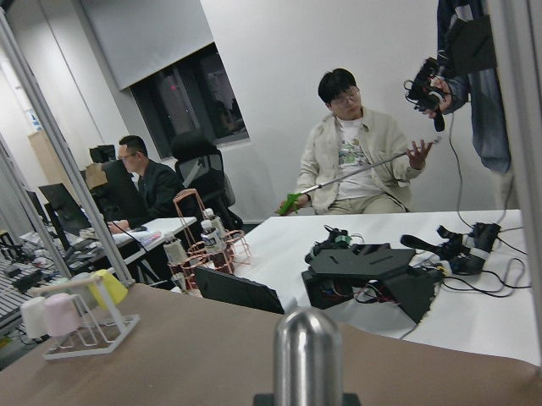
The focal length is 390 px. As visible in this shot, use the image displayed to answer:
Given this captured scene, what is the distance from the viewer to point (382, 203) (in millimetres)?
1674

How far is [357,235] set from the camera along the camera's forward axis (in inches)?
47.30

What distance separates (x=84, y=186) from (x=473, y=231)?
1.032 m

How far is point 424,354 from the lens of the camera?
585mm

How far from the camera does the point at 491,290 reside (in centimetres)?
80.4

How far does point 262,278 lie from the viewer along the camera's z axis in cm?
115.3

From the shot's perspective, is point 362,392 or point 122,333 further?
point 122,333

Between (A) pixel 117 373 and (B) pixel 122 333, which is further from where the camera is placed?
(B) pixel 122 333

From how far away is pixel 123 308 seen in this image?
1.050m

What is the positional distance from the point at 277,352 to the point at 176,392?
25.43 inches

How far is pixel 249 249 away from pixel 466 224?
682mm

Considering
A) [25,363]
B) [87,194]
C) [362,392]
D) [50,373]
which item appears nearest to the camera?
[362,392]

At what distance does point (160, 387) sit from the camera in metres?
0.713

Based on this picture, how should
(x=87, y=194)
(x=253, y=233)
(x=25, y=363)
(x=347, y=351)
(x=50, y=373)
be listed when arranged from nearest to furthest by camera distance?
1. (x=347, y=351)
2. (x=50, y=373)
3. (x=25, y=363)
4. (x=87, y=194)
5. (x=253, y=233)

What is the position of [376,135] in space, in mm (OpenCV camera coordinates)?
(464, -294, 1741)

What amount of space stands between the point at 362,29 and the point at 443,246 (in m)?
1.608

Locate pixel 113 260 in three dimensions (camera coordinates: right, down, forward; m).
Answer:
(-0.482, 0.180, 1.188)

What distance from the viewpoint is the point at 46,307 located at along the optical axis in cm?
93.8

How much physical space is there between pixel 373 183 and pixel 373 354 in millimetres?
1181

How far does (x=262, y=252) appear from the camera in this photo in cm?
130.9

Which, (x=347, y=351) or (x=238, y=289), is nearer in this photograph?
(x=347, y=351)

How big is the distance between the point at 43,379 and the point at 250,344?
0.495 meters

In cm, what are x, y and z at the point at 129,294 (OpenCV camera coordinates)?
(-40.7, 26.6, 111.6)
